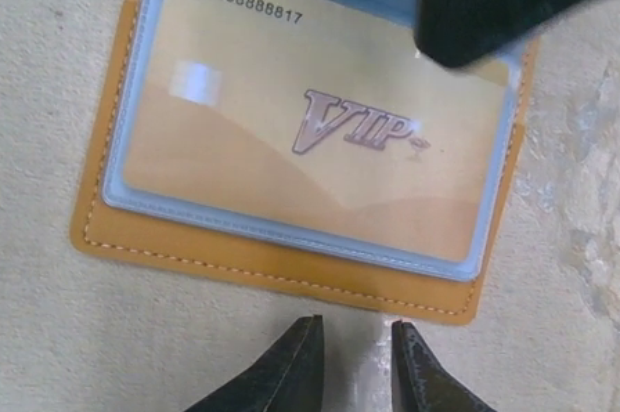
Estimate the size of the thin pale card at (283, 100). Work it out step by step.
Physical size: about 8.6 cm
Opposite edges: (147, 67), (491, 152)
Size in the image = sqrt((491 - 147)^2 + (152 - 67)^2) = 354 px
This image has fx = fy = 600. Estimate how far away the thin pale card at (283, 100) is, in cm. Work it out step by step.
Distance = focal length * physical size / size in the image = 600 * 8.6 / 354 = 14.6 cm
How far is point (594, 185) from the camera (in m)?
0.179
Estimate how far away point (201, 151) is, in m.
0.137
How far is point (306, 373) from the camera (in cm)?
11.3
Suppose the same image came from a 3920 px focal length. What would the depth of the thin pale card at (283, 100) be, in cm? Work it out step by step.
Distance = focal length * physical size / size in the image = 3920 * 8.6 / 354 = 95.2 cm
